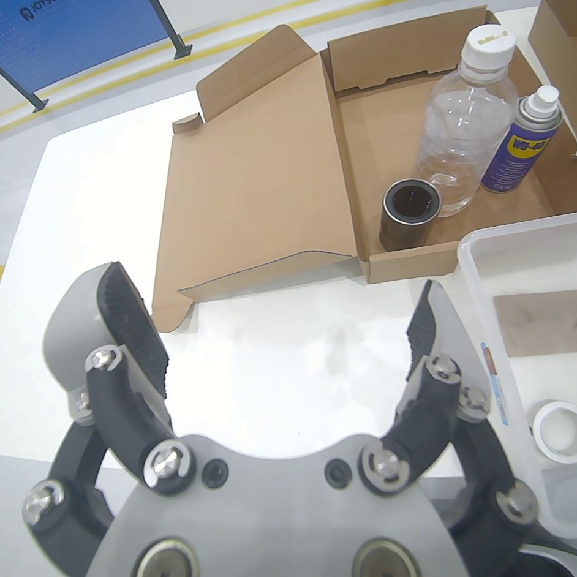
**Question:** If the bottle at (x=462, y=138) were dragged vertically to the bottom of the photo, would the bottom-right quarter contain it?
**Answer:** Yes

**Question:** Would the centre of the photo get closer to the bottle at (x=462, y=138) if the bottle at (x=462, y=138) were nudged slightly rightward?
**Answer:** No

